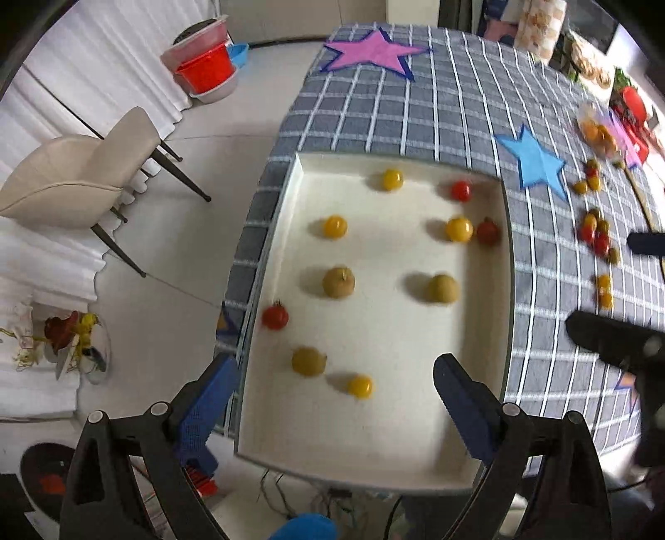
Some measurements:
(1) closer to camera: the white tray located at (374, 453) or the checked cloth located at (416, 112)?
Solution: white tray
(2) What is the distance between the camera and the spot at (198, 283)? (Unit: centimeters) Round it. Just the number.
Solution: 86
(3) Tell me which of the spot at (189, 419) and the spot at (408, 235) is more distant from the lens.
Solution: spot at (408, 235)
(4) Given the spot at (123, 346) and the spot at (466, 393), return the one farther from the camera.
Solution: spot at (123, 346)
